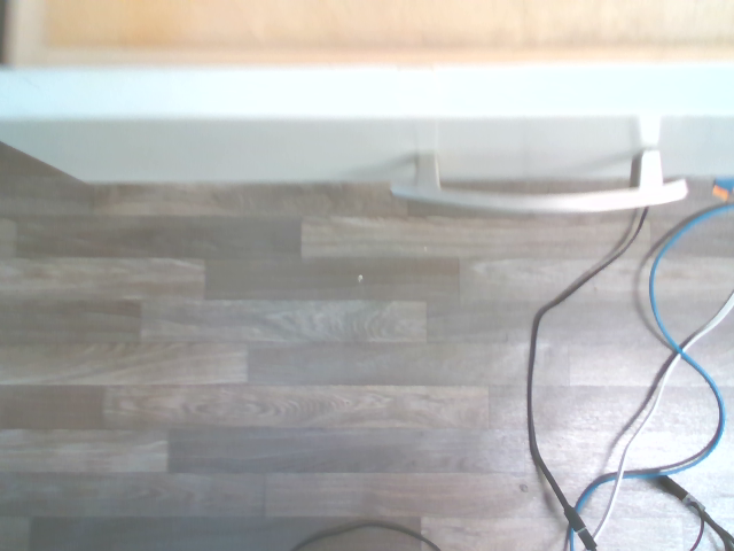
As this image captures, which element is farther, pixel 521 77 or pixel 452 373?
pixel 452 373

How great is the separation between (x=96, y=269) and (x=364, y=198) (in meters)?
0.431

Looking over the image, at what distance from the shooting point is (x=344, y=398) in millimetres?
1074

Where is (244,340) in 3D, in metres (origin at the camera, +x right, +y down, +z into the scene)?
(-0.192, 0.109, 1.081)

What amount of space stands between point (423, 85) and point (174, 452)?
92.2cm

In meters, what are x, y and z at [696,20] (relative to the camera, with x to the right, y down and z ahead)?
(0.183, -0.140, 0.391)

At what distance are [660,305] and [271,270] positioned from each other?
23.78 inches

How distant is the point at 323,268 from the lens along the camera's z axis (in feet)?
3.564

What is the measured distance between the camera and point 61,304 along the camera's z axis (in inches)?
42.83

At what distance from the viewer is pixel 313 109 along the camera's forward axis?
0.284 metres

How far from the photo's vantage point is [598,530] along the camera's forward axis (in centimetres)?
105.1

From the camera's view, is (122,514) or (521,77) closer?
(521,77)

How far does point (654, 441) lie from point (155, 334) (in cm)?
78.3

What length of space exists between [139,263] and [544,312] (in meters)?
0.634

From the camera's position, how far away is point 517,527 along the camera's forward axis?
106.3 cm

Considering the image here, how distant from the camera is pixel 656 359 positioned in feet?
3.530

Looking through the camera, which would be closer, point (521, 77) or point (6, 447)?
point (521, 77)

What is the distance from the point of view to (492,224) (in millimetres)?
1090

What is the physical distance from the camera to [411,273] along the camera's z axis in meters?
1.085

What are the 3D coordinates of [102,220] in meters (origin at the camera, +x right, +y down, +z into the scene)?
(-0.416, -0.077, 1.094)

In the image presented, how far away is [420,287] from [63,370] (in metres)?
0.566
